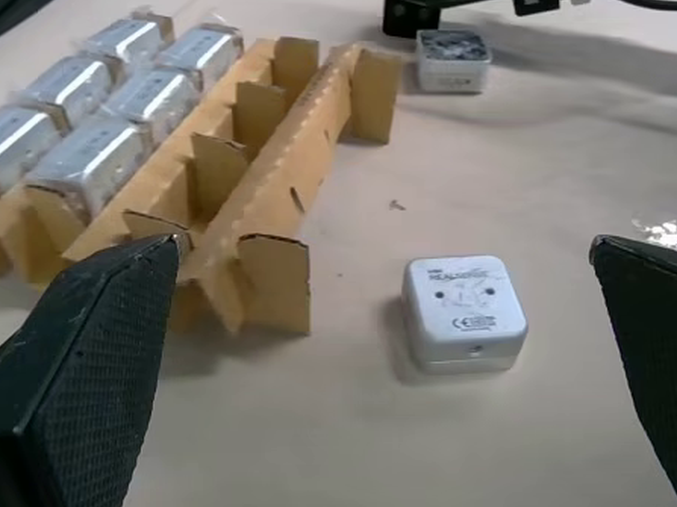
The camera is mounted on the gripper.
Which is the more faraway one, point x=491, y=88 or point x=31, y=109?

The farther one is point x=491, y=88.

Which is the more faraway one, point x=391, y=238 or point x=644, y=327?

The farther one is point x=391, y=238.

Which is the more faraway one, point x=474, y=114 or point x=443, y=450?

The farther one is point x=474, y=114.

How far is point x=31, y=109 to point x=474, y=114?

They're about 23.1 cm apart.

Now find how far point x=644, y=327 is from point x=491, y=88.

About 29.9 cm.

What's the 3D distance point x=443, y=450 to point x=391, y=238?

My estimate is 9.9 cm.

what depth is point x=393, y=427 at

Maybe 20.2 cm.

